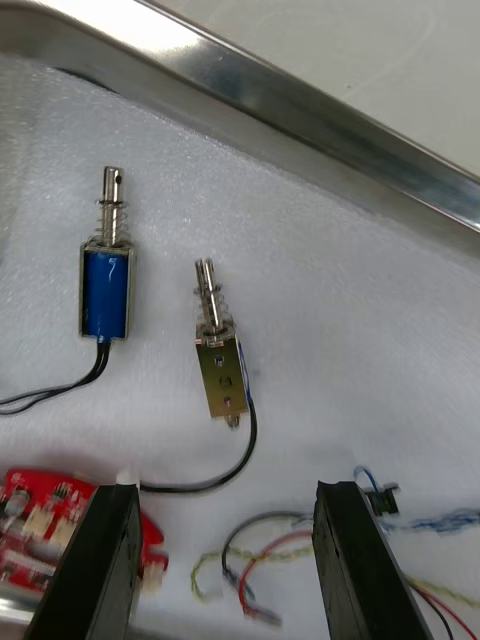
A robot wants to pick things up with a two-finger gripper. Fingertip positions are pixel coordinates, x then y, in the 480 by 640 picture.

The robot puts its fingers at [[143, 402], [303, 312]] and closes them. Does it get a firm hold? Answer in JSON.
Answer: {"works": true}

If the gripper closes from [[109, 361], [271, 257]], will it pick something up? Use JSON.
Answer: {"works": false, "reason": "slips"}

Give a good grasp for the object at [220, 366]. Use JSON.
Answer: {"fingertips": [[167, 355], [269, 336]]}

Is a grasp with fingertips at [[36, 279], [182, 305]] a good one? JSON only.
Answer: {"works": true}

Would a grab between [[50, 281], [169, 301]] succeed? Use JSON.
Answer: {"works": true}

